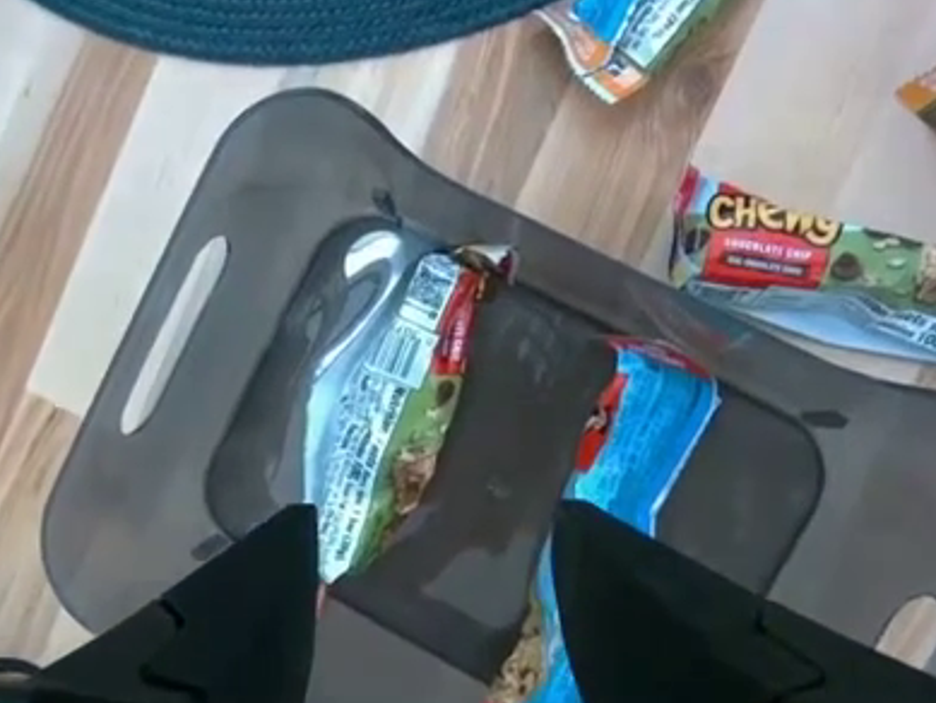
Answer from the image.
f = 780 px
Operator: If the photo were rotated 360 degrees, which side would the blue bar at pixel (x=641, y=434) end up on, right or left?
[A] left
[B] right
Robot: [B]
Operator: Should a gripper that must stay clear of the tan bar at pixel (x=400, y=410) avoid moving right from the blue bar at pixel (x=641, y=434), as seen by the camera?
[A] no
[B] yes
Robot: [A]
